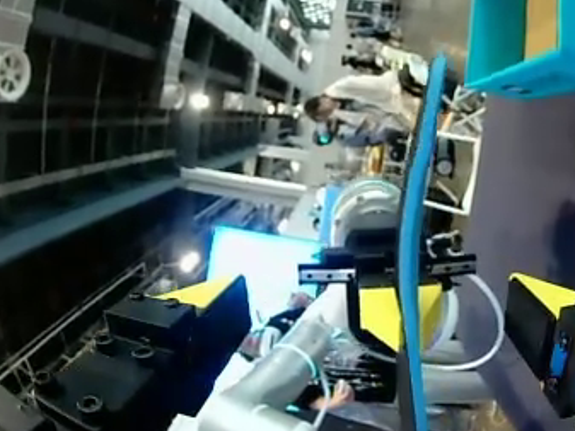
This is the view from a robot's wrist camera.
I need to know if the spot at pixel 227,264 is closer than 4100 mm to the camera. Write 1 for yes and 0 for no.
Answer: 1
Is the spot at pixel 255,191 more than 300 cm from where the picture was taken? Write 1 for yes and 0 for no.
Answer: 1
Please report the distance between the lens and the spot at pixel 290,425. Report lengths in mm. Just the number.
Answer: 477
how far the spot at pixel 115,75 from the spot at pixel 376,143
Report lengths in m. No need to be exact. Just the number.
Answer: 4.29
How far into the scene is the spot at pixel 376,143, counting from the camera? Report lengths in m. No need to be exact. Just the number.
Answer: 3.64
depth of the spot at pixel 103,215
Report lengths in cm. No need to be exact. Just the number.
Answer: 532
